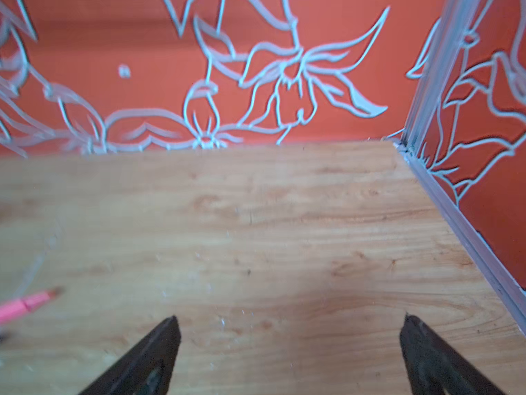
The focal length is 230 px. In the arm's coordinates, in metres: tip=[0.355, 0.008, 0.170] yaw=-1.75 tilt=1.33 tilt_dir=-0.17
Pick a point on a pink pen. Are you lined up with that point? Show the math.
Pink pen: pixel (21, 307)
Spot straight below the gripper: below the image
Error right in the image ≈ -0.292 m
Error up in the image ≈ 0.081 m
Image right, in the arm's axes = (cos(yaw), sin(yaw)) = (cos(-1.75), sin(-1.75)) = (-0.178, -0.984)
Image up, in the arm's axes = (-sin(yaw), cos(yaw)) = (0.984, -0.178)
Move = error right * image right + error up * image up = -0.292 * (-0.178, -0.984) + 0.081 * (0.984, -0.178) = (0.132, 0.273) m
Target = tip + move = (0.355, 0.008) + (0.132, 0.273) = (0.487, 0.281) m
Distance to move = sqrt(0.132^2 + 0.273^2) = 0.303 m
Lined up (within 0.02 m)? 0.303 >= 0.02, so no
